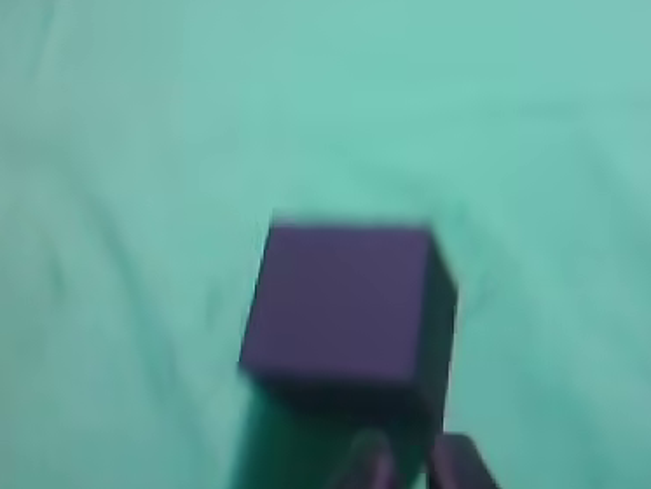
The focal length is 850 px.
Check if the surface at <459, 406> is closer to camera than the surface at <68, 110>. (Y/N) Answer: Y
Between the surface at <639, 430> and the surface at <150, 395>, which is nearer the lens? Answer: the surface at <639, 430>
Give me the depth of the surface at <117, 325>. Answer: 33.9 cm
For the log: distance between the surface at <477, 191> and the surface at <68, 110>? Answer: 19.2 cm
Say which is nearer to the lens: the surface at <2, 93> or the surface at <477, 191>. Answer: the surface at <477, 191>
The surface at <2, 93> from the surface at <459, 406>, distance? Answer: 26.4 cm
